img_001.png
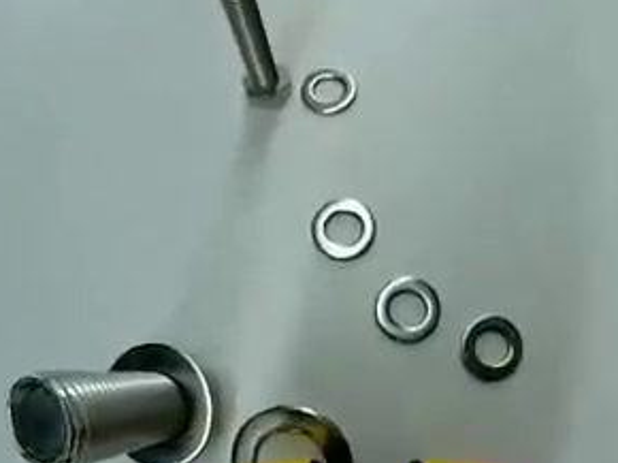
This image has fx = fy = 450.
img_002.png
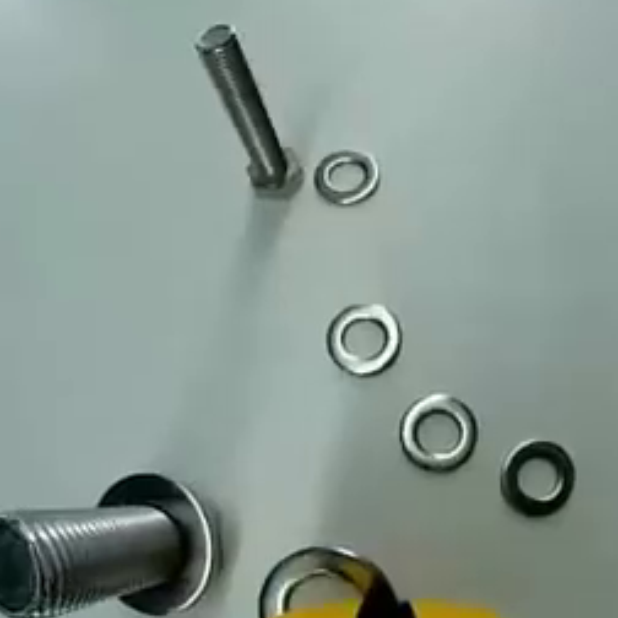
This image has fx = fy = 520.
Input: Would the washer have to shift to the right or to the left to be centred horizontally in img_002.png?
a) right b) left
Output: b
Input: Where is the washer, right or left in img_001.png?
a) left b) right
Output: b
